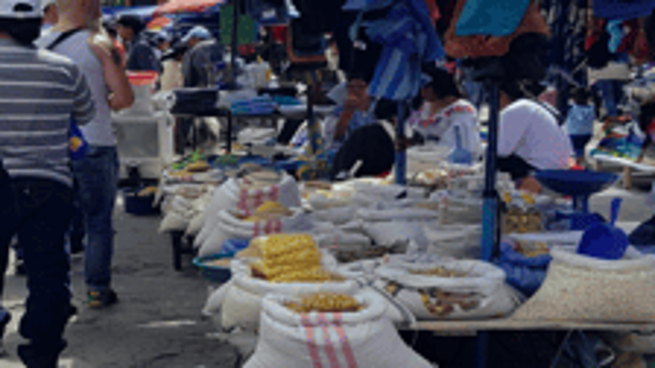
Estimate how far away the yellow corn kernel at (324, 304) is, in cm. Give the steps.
Opposite edges: (285, 303), (361, 303)
Physical span ≈ 32.9 cm
Span in pixels = 361 - 285 = 76 px
Focal length ≈ 1220 px
Depth = focal length · physical span / span in pixels = 1220 · 32.9 / 76 = 528.1 cm
